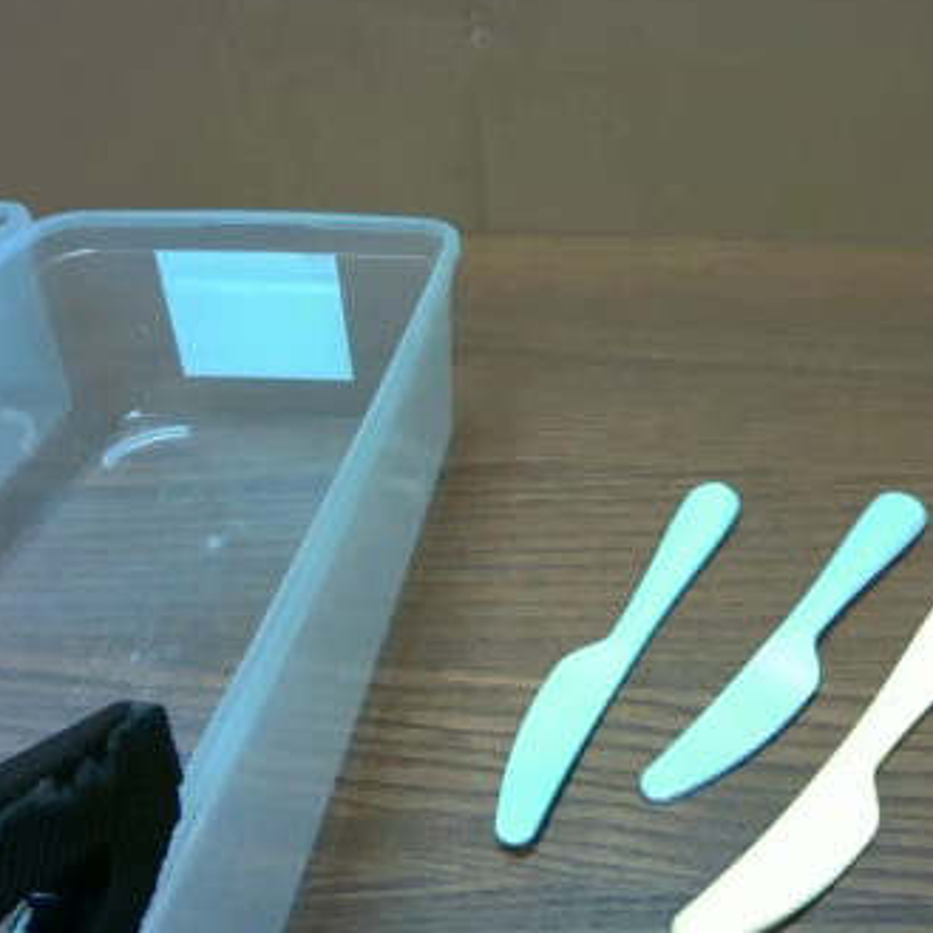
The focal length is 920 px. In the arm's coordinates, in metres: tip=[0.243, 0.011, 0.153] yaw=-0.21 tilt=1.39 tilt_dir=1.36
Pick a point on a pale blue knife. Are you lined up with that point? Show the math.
Pale blue knife: pixel (755, 707)
Going straight down, the gripper lands: below the image
Gap right in the image ~ 0.051 m
Gap up in the image ~ 0.135 m
Image right, in the arm's axes = (cos(yaw), sin(yaw)) = (cos(-0.21), sin(-0.21)) = (0.978, -0.208)
Image up, in the arm's axes = (-sin(yaw), cos(yaw)) = (0.208, 0.978)
Move = gap right * image right + gap up * image up = 0.051 * (0.978, -0.208) + 0.135 * (0.208, 0.978) = (0.078, 0.121) m
Goal = tip + move = (0.243, 0.011) + (0.078, 0.121) = (0.321, 0.132) m
Length of the move = sqrt(0.078**2 + 0.121**2) = 0.144 m
Lined up (within 0.02 m)? 0.144 >= 0.02, so no
